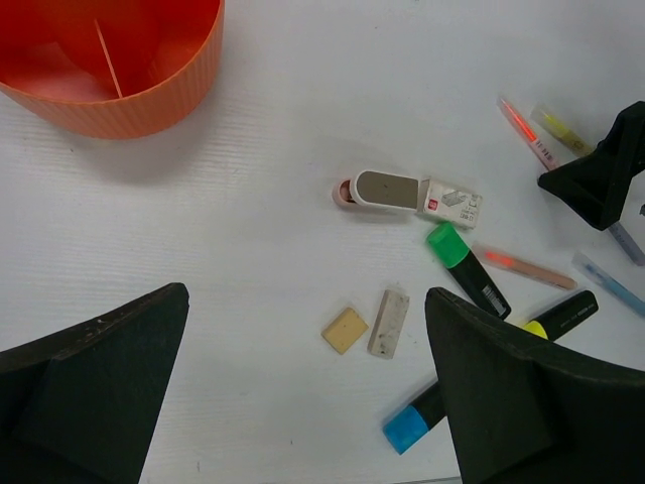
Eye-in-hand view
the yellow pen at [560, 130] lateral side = right
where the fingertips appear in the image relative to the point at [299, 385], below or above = above
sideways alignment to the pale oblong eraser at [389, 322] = right by 0.06 metres
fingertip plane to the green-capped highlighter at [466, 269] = 0.12 metres
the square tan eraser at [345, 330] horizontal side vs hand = right
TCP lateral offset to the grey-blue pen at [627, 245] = right by 0.32 metres
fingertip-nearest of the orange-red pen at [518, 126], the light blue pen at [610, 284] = the orange-red pen
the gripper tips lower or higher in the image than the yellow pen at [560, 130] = lower
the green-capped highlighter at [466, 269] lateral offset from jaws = right by 0.13 metres
